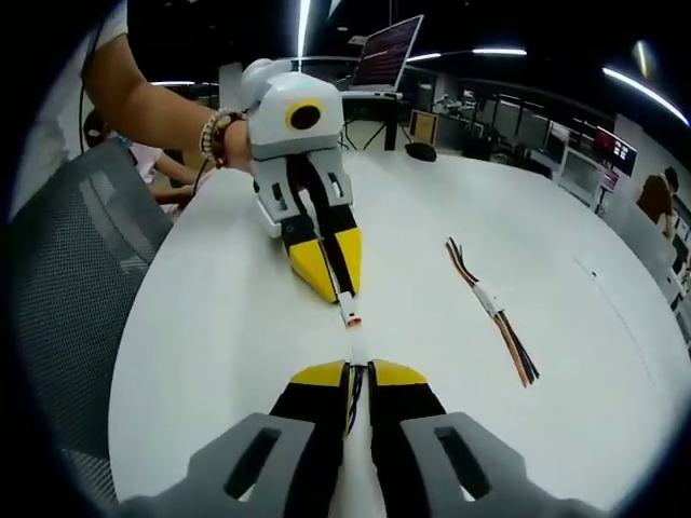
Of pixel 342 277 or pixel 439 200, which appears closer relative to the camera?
pixel 342 277

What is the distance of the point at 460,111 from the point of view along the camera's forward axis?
381.3 cm

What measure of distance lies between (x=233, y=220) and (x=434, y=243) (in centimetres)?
23.7

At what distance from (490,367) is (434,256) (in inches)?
4.75

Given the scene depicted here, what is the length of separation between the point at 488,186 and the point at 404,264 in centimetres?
35.6

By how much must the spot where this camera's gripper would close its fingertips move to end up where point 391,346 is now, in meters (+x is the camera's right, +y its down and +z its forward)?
(0.014, 0.001, 0.015)

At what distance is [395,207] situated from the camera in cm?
28.6

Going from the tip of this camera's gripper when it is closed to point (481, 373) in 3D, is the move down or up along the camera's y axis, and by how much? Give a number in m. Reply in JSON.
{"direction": "down", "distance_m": 0.021}

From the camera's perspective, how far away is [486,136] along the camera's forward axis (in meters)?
3.671

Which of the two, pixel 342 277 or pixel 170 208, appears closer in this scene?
pixel 342 277

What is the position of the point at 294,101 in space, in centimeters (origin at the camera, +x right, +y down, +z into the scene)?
(-4.1, -11.0, 12.4)

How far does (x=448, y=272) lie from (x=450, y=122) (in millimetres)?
4980

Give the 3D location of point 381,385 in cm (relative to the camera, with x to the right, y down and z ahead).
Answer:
(1.1, 4.8, 8.0)

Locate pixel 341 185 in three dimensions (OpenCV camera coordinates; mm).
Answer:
(-10, -65, 183)

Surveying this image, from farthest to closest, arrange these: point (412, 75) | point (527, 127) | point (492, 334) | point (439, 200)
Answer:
point (412, 75) → point (527, 127) → point (439, 200) → point (492, 334)

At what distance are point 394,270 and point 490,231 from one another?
0.166 meters

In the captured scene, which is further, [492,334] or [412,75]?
[412,75]

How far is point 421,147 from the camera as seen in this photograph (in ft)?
1.600

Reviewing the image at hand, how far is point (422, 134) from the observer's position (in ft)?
13.584

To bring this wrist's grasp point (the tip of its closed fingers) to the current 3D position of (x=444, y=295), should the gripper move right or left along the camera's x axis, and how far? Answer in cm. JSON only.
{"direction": "right", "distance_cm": 6.4}

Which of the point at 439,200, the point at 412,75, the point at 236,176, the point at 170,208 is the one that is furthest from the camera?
the point at 412,75

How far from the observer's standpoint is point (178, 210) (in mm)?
607

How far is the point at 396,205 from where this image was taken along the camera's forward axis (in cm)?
29.3

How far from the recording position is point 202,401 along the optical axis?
0.324 ft

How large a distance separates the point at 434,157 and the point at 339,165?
40.0 centimetres

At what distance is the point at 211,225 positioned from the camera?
244 mm

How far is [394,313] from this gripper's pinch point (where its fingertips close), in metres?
0.044
